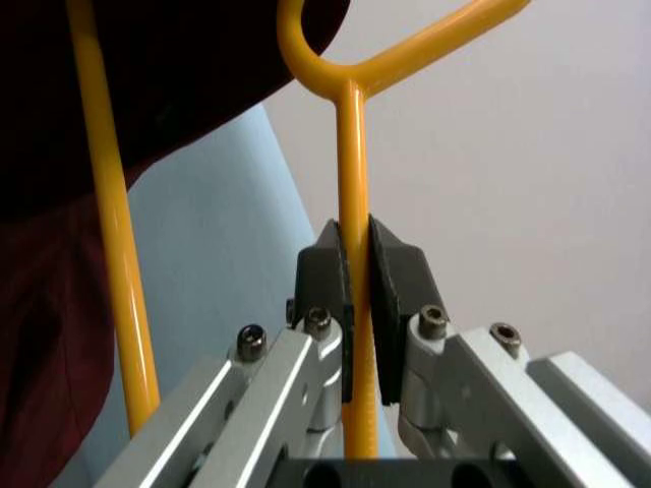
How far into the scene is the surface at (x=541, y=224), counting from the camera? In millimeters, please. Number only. 540
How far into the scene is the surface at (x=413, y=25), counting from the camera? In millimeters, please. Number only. 553
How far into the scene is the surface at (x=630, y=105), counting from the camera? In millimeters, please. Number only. 525
